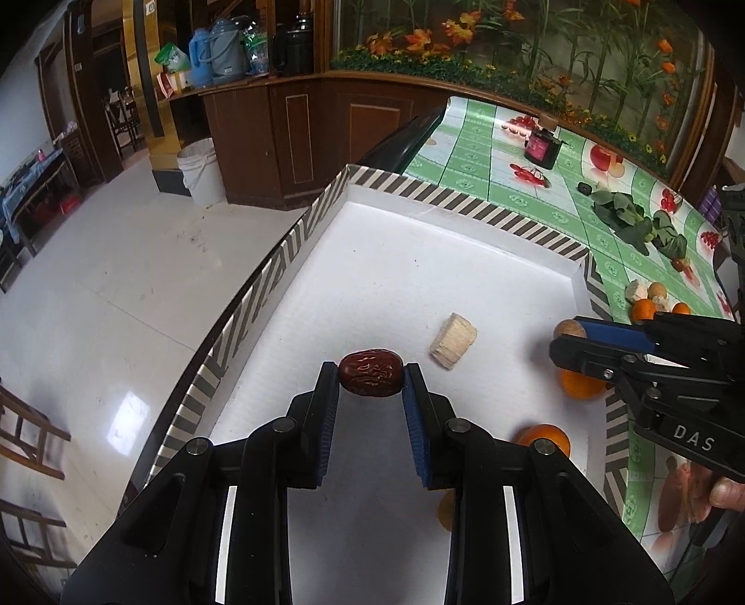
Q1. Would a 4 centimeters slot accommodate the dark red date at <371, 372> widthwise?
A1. yes

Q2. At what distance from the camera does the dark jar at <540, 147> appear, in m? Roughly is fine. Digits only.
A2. 0.35

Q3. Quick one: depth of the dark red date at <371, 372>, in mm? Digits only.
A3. 112

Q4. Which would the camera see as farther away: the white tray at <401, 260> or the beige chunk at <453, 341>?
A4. white tray

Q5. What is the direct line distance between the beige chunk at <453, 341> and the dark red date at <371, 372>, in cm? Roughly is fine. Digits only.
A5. 5

